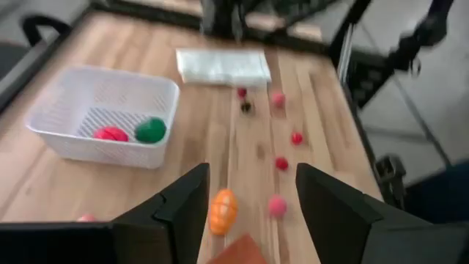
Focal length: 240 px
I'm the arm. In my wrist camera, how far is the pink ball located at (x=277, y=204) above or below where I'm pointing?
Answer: 18.6 centimeters down
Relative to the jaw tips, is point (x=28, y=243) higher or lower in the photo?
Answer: lower
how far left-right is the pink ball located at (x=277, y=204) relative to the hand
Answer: 5.7 centimeters to the right
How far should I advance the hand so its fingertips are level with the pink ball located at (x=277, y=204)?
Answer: approximately 23.1 centimeters
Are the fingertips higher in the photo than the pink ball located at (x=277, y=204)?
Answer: yes
